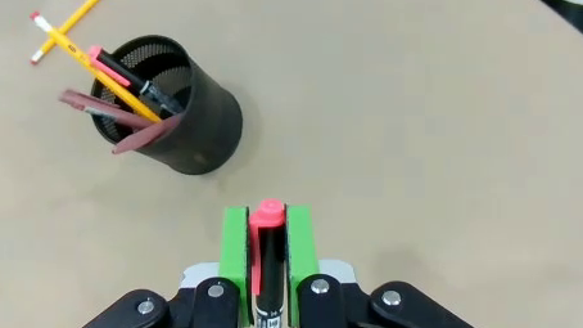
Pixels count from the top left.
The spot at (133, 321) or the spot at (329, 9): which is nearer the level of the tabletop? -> spot at (329, 9)
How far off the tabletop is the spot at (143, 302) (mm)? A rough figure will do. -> 255
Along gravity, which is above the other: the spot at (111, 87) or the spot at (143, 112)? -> spot at (111, 87)
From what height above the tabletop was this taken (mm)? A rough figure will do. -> 352
